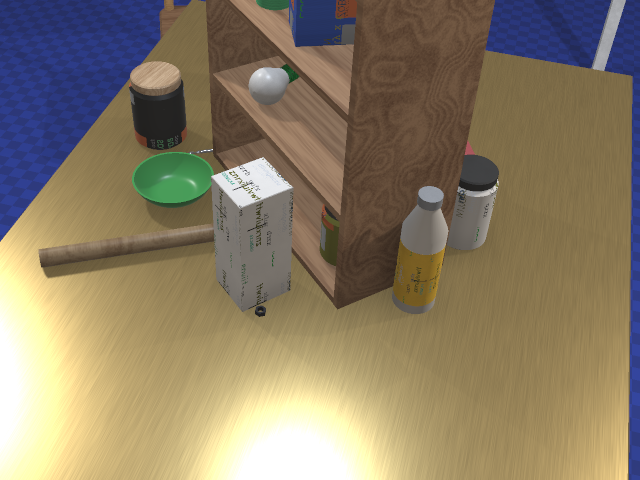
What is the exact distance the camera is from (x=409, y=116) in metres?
0.98

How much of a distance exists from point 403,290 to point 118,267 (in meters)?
0.38

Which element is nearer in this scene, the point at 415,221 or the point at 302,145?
the point at 415,221

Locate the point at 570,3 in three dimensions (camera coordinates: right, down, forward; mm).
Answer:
(1062, -1003, 3716)

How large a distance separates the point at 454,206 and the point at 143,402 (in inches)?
18.03

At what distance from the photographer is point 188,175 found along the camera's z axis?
1.31m

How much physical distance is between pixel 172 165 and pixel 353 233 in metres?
0.38

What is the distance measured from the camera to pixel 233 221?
1035mm

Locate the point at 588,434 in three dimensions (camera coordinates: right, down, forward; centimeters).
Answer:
(31.0, 22.4, 101.1)

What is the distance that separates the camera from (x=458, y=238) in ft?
3.96

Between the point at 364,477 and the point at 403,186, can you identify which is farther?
the point at 403,186

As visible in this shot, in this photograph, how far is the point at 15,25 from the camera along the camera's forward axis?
3.39 metres

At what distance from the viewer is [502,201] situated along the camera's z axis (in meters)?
1.31

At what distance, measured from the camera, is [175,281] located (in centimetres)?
116.0

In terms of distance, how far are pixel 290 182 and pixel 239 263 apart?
0.27 m

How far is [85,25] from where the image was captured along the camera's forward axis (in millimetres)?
3409

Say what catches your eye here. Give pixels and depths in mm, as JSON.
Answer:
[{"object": "bulb", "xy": [271, 84], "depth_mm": 1161}, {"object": "jar", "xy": [473, 203], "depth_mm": 1161}]

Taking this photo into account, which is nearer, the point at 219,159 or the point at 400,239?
the point at 400,239
